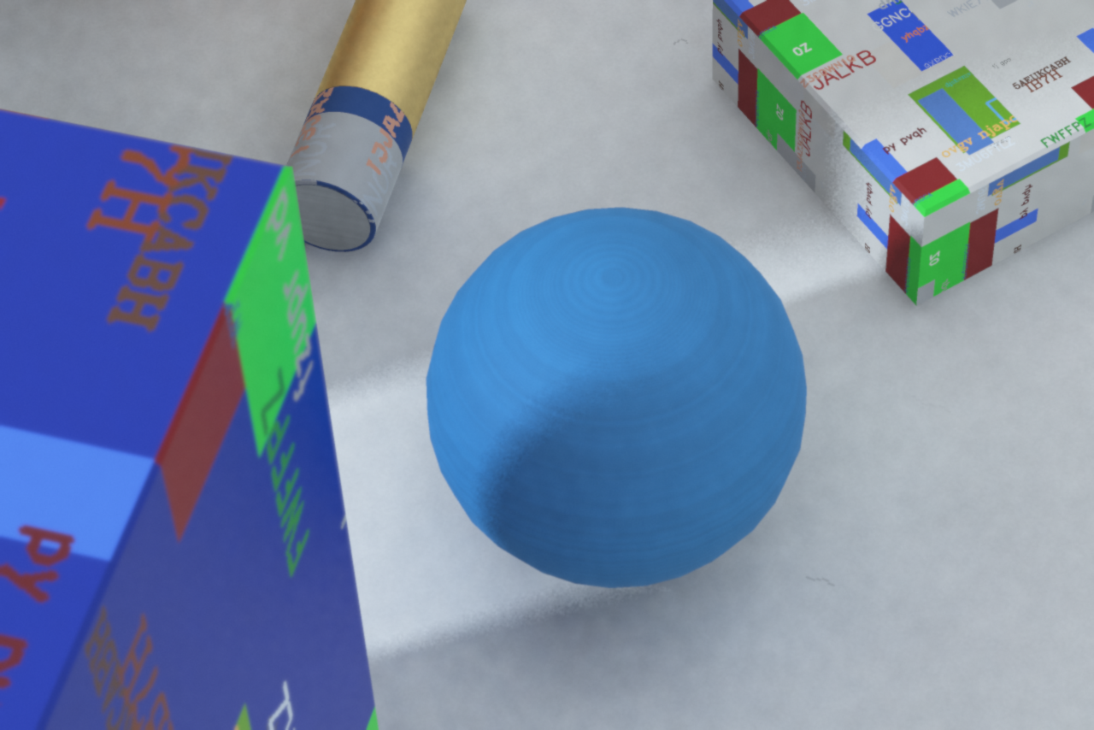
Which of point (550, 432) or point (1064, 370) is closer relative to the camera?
point (550, 432)

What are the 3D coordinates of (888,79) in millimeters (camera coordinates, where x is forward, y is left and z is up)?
(611, -65, 54)

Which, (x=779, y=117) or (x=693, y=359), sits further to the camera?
(x=779, y=117)

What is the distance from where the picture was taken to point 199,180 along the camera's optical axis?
410 mm

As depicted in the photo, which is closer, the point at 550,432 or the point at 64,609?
the point at 64,609

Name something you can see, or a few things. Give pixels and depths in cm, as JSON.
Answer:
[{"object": "ball", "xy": [616, 397], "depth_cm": 52.8}]

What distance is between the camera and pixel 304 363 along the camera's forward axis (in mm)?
436

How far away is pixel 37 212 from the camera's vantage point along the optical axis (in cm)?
40.8

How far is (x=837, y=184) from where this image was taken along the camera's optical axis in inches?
24.38

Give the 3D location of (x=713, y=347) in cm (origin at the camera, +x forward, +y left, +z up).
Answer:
(53.3, -2.8, 0.3)

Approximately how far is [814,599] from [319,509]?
142mm

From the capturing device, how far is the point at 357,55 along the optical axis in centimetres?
63.0

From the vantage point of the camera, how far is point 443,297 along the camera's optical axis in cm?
61.9

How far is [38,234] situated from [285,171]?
0.033 meters

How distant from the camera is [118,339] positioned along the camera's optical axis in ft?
1.295

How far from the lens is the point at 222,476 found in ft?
1.344

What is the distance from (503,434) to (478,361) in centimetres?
1.4

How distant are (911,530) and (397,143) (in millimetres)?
128
